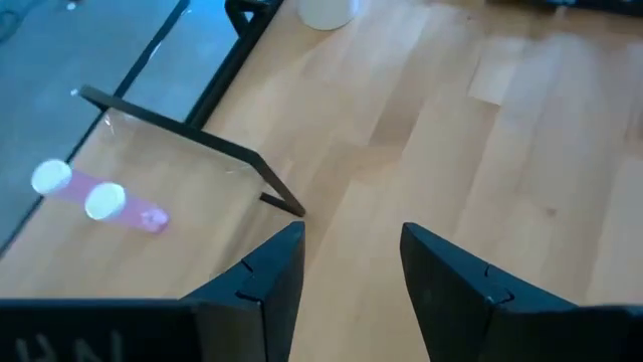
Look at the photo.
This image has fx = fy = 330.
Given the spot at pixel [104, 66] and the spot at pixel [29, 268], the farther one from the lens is the spot at pixel [104, 66].
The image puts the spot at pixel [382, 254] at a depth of 39 centimetres.
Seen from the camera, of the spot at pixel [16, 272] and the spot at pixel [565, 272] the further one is the spot at pixel [565, 272].
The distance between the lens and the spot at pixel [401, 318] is 36 centimetres.
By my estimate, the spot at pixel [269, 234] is 42 centimetres from the camera.
